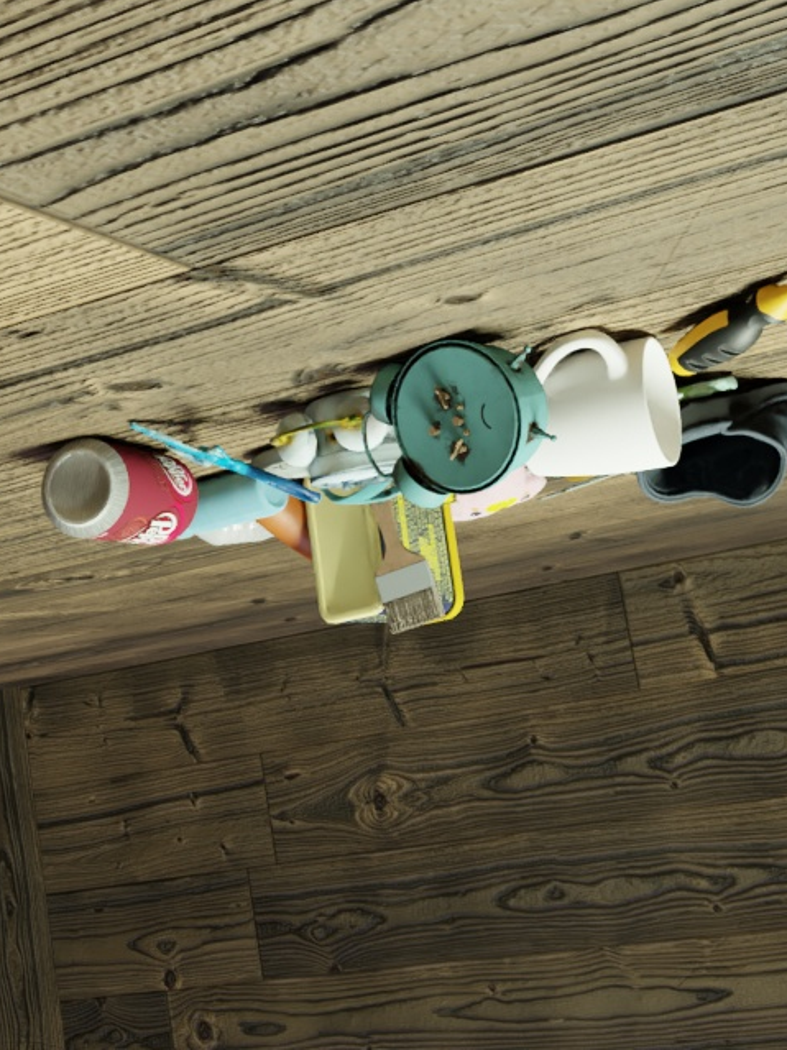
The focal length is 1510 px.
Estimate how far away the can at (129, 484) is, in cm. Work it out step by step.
Opposite edges: (43, 480), (196, 508)
Physical span across the line of sight ≈ 10.3 cm
Span in the image = sqrt((196 - 43)^2 + (508 - 480)^2) = 156 px
Distance from the camera = focal length * physical span / span in the image = 1510 * 10.3 / 156 = 99.7 cm
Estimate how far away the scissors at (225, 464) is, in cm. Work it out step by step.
Opposite edges: (130, 425), (321, 496)
Physical span across the line of sight ≈ 13.1 cm
Span in the image = sqrt((321 - 130)^2 + (496 - 425)^2) = 204 px
Distance from the camera = focal length * physical span / span in the image = 1510 * 13.1 / 204 = 97.0 cm
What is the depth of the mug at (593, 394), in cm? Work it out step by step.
Opposite edges: (530, 456), (680, 455)
Physical span across the line of sight ≈ 9.3 cm
Span in the image = sqrt((680 - 530)^2 + (456 - 455)^2) = 150 px
Distance from the camera = focal length * physical span / span in the image = 1510 * 9.3 / 150 = 93.6 cm
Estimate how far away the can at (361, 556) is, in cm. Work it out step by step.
Opposite edges: (313, 564), (461, 564)
Physical span across the line of sight ≈ 12.0 cm
Span in the image = 461 - 313 = 148 px
Distance from the camera = focal length * physical span / span in the image = 1510 * 12.0 / 148 = 122.4 cm
